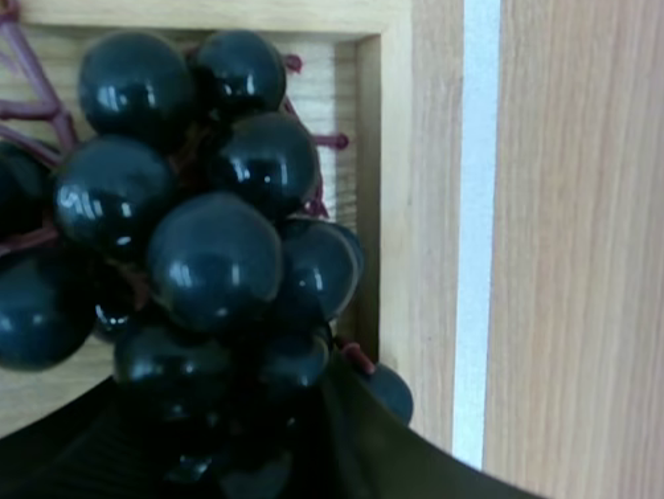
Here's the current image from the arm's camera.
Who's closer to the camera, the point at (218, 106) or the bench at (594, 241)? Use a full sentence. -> Depth-wise, of the point at (218, 106) and the bench at (594, 241), the nearer is the point at (218, 106).
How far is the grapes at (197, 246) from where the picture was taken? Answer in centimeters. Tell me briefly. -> The camera depth at the grapes at (197, 246) is 7.1 cm.
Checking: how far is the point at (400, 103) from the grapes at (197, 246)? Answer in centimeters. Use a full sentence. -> From the point at (400, 103) to the grapes at (197, 246) it is 6.8 cm.
